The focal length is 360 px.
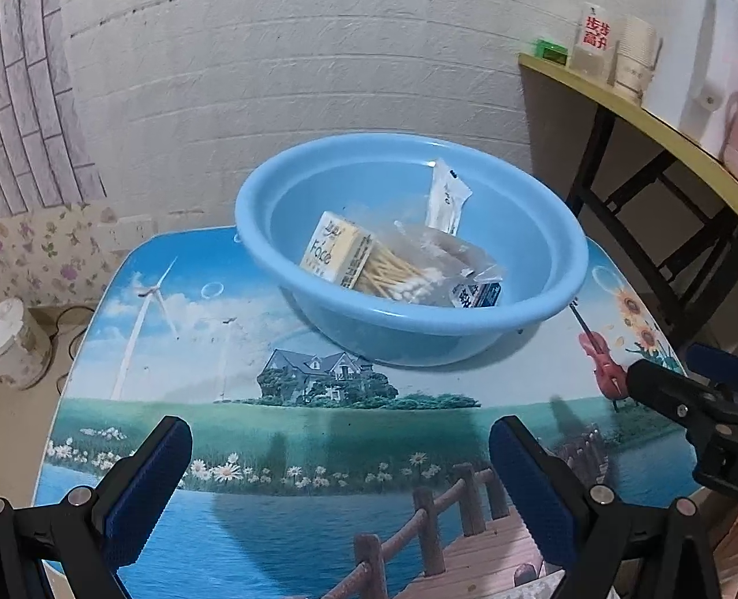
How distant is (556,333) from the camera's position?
0.944 feet

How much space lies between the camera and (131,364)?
0.759 ft

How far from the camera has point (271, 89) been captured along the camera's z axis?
55.5cm

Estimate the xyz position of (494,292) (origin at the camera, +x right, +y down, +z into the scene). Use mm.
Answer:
(91, -6, 247)

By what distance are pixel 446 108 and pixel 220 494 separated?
2.319 ft

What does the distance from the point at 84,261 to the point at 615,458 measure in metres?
1.15

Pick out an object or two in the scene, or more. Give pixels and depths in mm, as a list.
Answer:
- picture-printed worktop (237,531): 159 mm
- yellow box (335,248): 226 mm
- blue plastic basin (410,248): 232 mm
- white sachet (448,202): 300 mm

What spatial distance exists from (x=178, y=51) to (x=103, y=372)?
0.58 m

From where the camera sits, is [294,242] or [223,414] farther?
[294,242]

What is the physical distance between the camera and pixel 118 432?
0.19m

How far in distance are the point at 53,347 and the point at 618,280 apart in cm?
141.4

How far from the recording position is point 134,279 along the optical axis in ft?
0.99

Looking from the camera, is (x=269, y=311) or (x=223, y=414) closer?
(x=223, y=414)

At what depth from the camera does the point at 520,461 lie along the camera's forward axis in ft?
0.28

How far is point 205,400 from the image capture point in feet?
0.72

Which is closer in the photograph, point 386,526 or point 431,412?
point 386,526

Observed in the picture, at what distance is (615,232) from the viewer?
542 millimetres

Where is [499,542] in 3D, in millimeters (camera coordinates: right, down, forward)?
(81, 141, 164)
